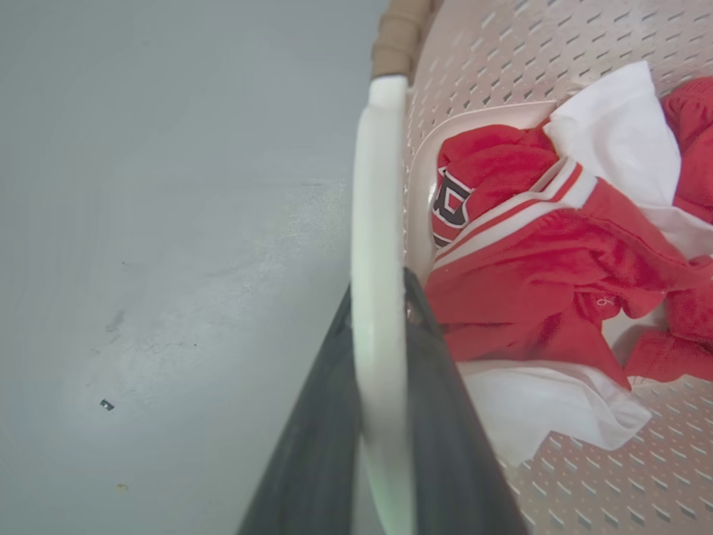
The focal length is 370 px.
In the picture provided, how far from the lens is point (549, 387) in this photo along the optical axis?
18.2 centimetres

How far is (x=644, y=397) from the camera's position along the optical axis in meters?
0.23

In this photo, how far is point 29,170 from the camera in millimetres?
286

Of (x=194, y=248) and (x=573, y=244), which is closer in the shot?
(x=573, y=244)

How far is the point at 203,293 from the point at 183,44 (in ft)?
0.58

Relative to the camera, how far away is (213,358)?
285 mm

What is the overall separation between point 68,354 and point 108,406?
51 mm

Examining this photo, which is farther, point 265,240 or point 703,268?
point 265,240

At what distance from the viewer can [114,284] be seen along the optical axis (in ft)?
0.95

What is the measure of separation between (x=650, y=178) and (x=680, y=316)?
105 millimetres

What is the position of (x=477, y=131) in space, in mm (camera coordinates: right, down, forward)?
(76, -86, 220)

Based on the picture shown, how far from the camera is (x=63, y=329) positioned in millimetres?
299

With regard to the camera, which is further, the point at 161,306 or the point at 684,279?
the point at 161,306

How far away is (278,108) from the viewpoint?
0.26 metres

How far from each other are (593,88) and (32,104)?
0.39 m

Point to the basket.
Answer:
(662, 476)

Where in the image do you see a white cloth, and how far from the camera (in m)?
[551, 412], 0.181 m

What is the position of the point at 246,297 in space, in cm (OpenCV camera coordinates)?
(-8.0, 2.2, 27.7)

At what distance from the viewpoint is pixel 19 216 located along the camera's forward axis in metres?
0.29
